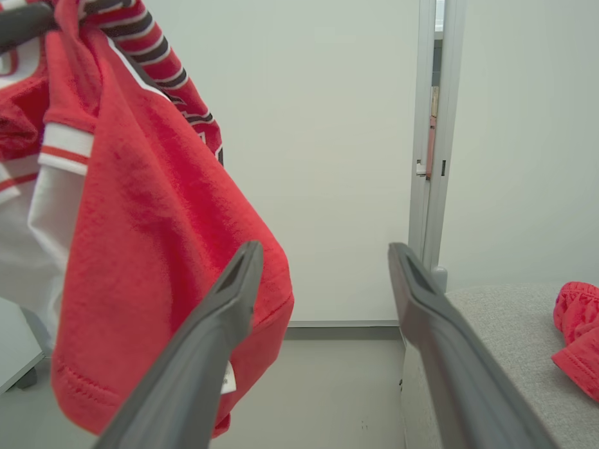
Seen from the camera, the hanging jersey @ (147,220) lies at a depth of 14.0 cm.
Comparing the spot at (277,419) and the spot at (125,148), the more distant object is the spot at (277,419).
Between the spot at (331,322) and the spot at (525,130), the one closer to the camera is the spot at (525,130).
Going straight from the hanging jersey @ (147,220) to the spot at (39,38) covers 10.7 cm.
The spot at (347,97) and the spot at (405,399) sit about 58.1 cm from each other.
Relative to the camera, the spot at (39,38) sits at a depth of 15.2 cm.
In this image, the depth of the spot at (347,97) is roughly 65.9 cm.
